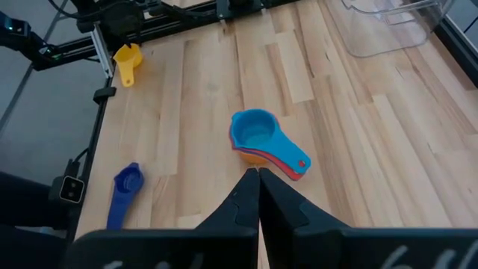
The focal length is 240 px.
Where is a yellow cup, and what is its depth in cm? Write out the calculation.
Pixel: (128, 56)
Edge pixels: (118, 68), (141, 60)
Apparent span = √((141 - 118)² + (68 - 60)²) = 24 px
Actual span ≈ 5.8 cm
Distance = focal length × actual span / apparent span = 240 × 5.8 / 24 = 58.0 cm
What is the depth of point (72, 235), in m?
0.439
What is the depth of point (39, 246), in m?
0.436
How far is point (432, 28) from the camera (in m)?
0.437
